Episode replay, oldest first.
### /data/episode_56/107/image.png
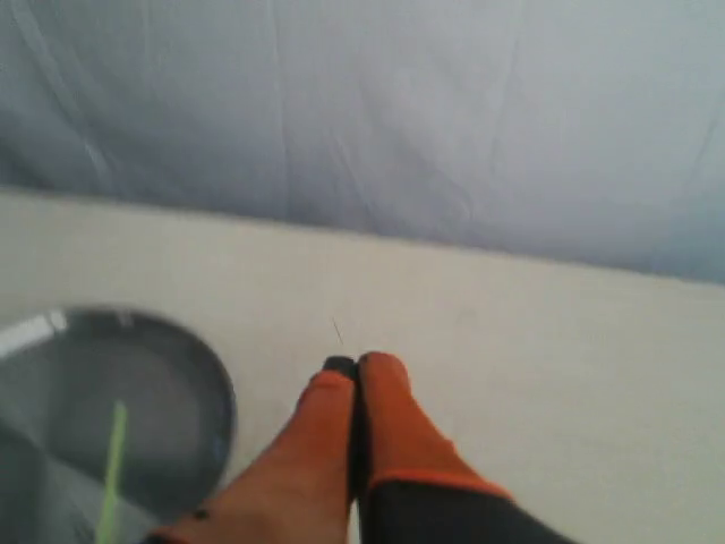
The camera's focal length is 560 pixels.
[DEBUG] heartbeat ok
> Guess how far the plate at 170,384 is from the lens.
~44.4 centimeters.
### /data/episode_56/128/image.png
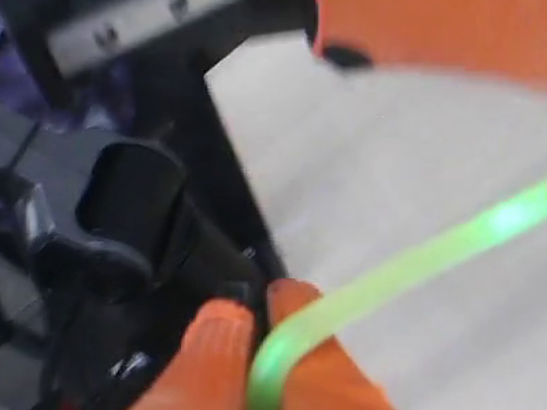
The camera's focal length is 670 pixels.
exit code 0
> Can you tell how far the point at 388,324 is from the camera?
~47.0 centimeters.
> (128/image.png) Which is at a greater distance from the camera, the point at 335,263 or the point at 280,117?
The point at 280,117.
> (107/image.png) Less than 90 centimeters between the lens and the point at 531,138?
Yes.
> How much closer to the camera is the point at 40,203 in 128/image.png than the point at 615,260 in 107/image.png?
34.6 centimeters.
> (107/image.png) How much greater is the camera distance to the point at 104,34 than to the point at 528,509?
~19.8 centimeters.
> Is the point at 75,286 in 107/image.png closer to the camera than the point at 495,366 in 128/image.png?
No.
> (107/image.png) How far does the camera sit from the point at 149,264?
~56.4 centimeters.
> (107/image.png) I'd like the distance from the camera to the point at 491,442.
~43.5 centimeters.
